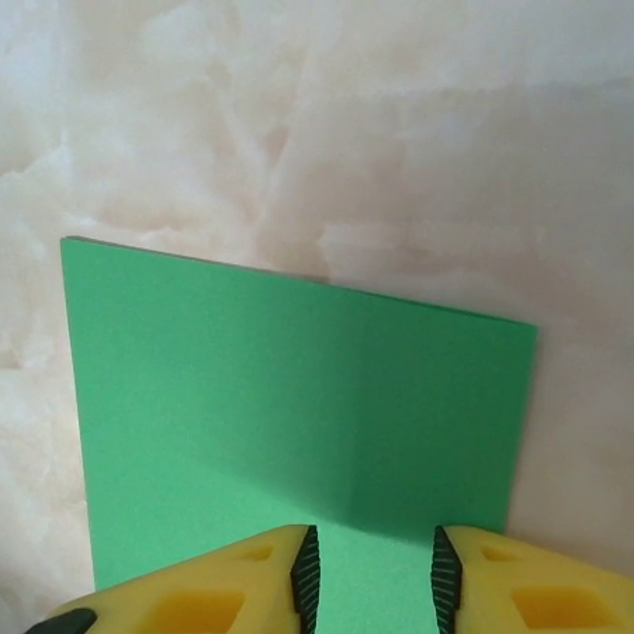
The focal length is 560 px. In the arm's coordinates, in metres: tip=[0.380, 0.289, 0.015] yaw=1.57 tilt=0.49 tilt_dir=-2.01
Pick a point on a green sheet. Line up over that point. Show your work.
Green sheet: pixel (255, 399)
Where the gripper would land: (387, 540)
Error right in the picture ≈ -0.026 m
Error up in the picture ≈ 0.023 m
Picture right, in the arm's axes = (cos(yaw), sin(yaw)) = (cos(1.57), sin(1.57)) = (0.001, 1.000)
Picture up, in the arm's axes = (-sin(yaw), cos(yaw)) = (-1.000, 0.001)
Move = error right × picture right + error up × picture up = -0.026 × (0.001, 1.000) + 0.023 × (-1.000, 0.001) = (-0.023, -0.026) m
New position = tip + move = (0.380, 0.289) + (-0.023, -0.026) = (0.357, 0.263) m
Length of the move = √((-0.023)² + (-0.026)²) = 0.035 m
Lined up before the move (within 0.02 m)? 0.035 ≥ 0.02, so no
